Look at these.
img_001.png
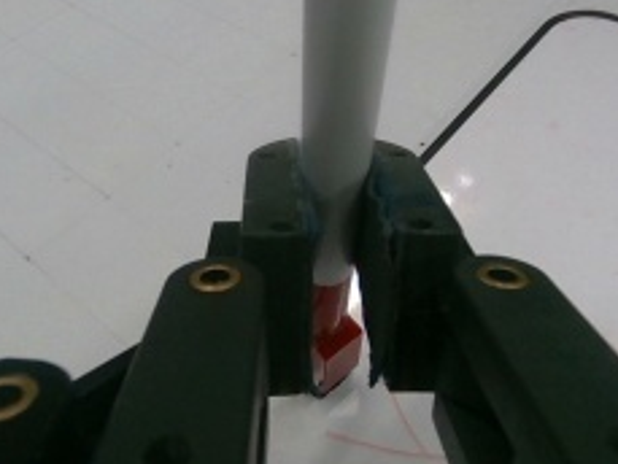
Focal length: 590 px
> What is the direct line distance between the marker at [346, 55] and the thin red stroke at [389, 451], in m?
About 0.089m.
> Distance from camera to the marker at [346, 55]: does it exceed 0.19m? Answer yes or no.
No.
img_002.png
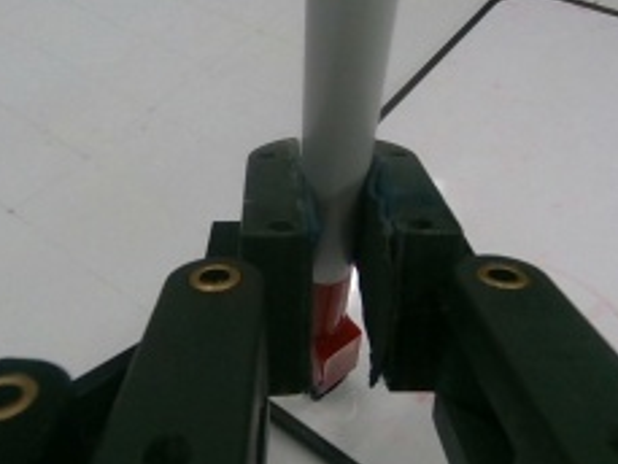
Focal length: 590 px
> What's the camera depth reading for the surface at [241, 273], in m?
About 0.077m.
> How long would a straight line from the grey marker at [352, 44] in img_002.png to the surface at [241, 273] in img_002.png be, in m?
About 0.035m.
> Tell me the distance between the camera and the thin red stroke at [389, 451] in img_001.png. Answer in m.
About 0.129m.
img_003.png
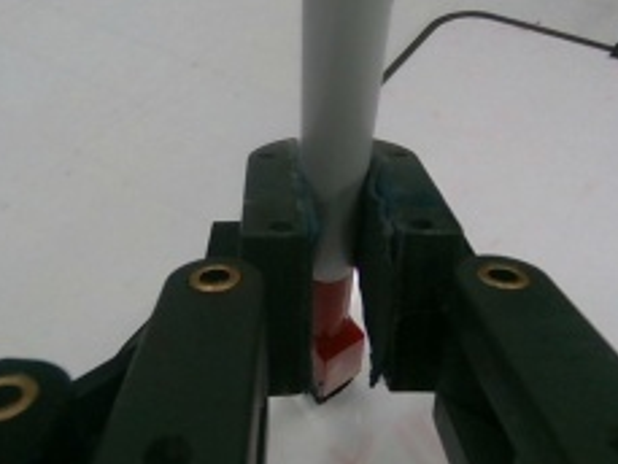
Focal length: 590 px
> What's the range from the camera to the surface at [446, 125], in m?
About 0.195m.
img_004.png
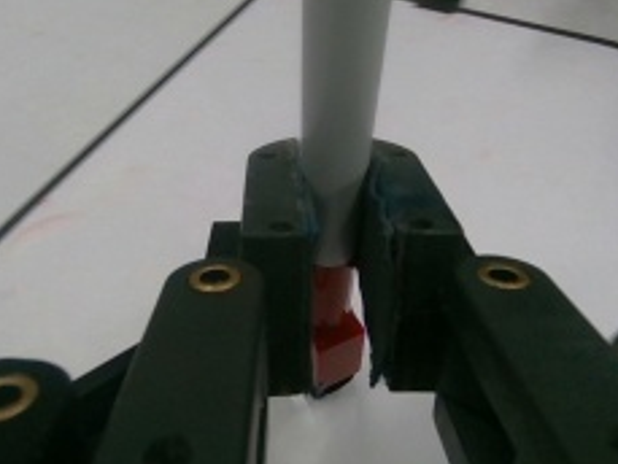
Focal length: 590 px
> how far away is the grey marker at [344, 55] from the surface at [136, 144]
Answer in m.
About 0.121m.
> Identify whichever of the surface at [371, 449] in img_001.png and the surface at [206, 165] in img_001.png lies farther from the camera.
The surface at [206, 165] in img_001.png.
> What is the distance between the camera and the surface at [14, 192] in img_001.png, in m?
About 0.188m.
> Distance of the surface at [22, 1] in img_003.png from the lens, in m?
About 0.268m.
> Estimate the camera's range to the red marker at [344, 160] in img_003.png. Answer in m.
About 0.096m.
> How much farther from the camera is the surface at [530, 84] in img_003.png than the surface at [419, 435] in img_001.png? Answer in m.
0.076m.
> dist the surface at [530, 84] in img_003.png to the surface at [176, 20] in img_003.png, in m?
About 0.148m.
